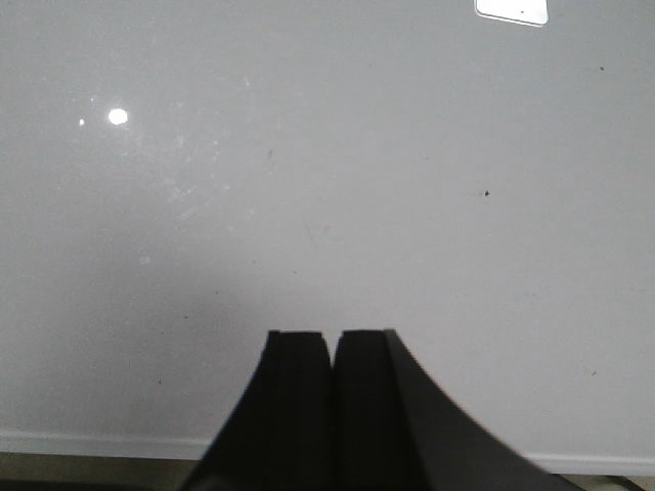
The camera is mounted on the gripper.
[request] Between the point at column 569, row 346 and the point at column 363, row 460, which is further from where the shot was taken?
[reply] The more distant is the point at column 569, row 346.
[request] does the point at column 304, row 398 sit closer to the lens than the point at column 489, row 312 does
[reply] yes
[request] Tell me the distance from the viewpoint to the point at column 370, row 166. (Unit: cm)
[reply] About 34.1 cm from the camera.
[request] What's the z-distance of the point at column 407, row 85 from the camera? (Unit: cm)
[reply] Roughly 36.9 cm from the viewpoint.
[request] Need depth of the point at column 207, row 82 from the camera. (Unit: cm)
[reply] I'd say 34.1 cm.
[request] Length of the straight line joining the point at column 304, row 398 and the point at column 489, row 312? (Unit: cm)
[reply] Looks like 25.7 cm.
